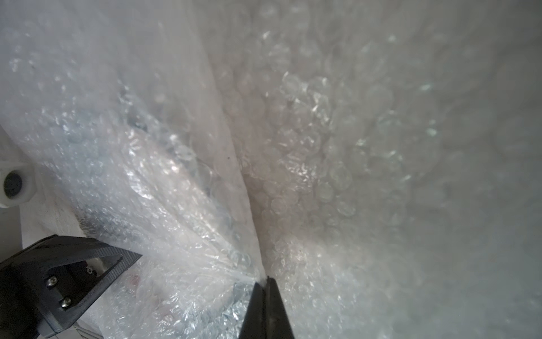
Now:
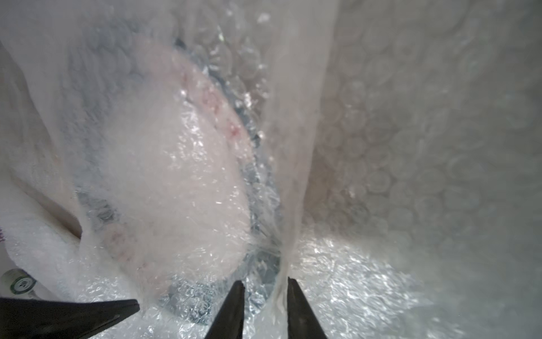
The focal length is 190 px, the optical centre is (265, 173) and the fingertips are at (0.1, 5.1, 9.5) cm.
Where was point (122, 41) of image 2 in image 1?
[87, 134]
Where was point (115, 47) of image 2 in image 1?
[83, 139]
